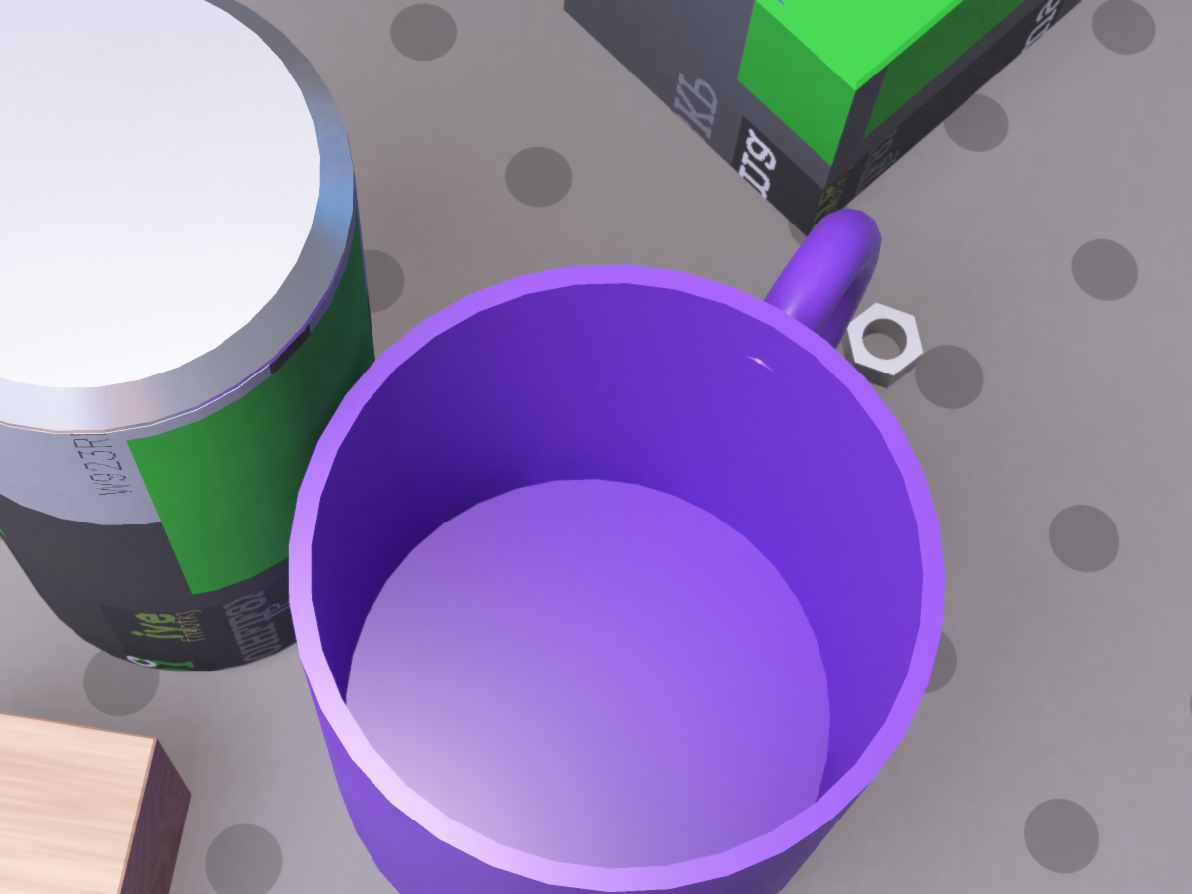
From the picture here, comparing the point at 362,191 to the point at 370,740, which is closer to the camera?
the point at 370,740

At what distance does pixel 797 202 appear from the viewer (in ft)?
1.305

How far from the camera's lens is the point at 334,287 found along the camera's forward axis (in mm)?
270

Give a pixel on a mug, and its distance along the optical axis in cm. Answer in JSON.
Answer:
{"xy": [617, 581], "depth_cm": 37.5}

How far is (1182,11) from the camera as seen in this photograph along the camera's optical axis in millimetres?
428

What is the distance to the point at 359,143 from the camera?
0.408m

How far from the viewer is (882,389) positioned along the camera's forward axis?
39.5 centimetres

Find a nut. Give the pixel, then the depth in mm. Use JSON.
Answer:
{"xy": [891, 328], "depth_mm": 396}

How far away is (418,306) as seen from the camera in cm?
39.6

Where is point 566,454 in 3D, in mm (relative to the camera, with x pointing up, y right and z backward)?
(-1, -5, -369)

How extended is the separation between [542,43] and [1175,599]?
0.161 meters

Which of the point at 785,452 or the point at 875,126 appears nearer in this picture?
the point at 785,452

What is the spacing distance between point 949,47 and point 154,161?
0.541ft

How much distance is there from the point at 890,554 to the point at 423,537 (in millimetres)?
97

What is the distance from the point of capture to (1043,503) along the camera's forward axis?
15.30 inches

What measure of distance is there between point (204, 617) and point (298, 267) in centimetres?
9.0

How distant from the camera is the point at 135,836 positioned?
318 mm

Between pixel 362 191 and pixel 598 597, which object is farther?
pixel 362 191

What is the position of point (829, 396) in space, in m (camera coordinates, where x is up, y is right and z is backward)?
(0.007, 0.034, -0.308)
